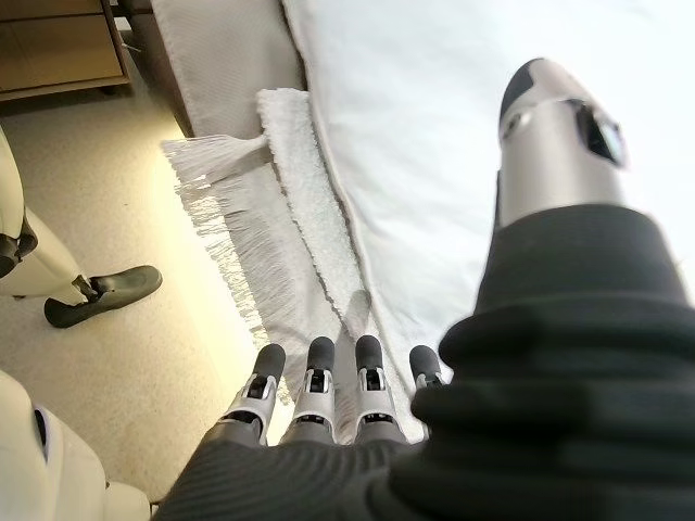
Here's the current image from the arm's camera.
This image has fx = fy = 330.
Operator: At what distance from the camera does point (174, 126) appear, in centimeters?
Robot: Close to 85.1 cm.
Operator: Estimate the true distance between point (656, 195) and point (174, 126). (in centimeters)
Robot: Roughly 95.8 cm in a straight line.
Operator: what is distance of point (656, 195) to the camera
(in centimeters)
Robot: Depth: 31.4 cm.
